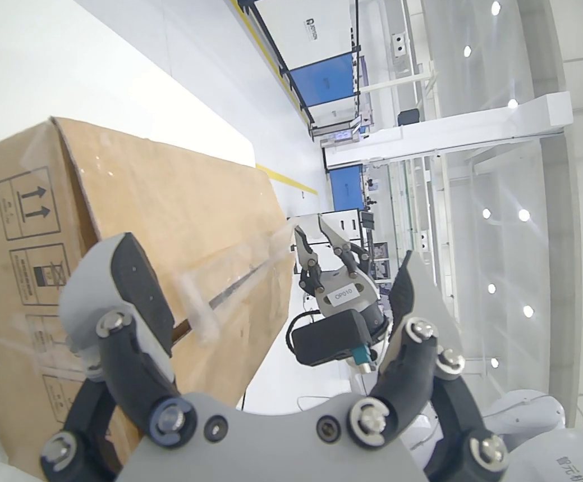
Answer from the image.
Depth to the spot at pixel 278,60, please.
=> Its depth is about 3.44 m.
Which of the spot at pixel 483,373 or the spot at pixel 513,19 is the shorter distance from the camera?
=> Should be the spot at pixel 513,19.
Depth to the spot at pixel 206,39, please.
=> The camera is 1.79 m from the spot at pixel 206,39.
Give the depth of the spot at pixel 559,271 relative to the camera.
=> Around 4.79 m.
